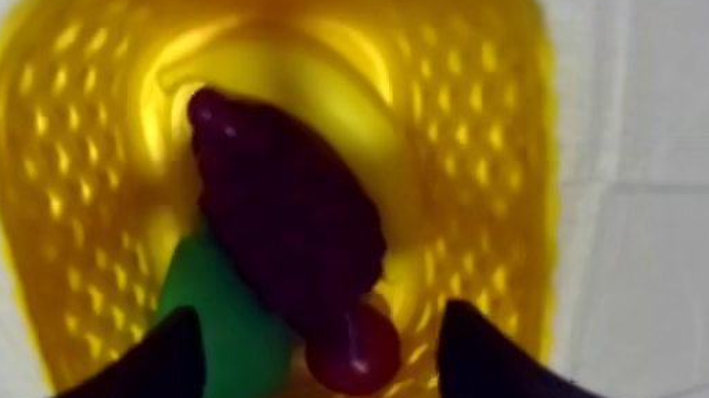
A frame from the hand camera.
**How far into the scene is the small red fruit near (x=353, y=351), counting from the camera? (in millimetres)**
About 237 millimetres from the camera.

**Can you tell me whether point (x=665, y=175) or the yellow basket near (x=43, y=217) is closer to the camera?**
Going with the yellow basket near (x=43, y=217).

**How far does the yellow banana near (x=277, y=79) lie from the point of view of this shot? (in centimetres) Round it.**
Approximately 22 centimetres.

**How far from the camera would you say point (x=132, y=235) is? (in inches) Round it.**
I'd estimate 8 inches.

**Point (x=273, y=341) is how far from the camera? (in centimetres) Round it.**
The camera is 22 centimetres from point (x=273, y=341).

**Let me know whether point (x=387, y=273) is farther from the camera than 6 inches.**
yes

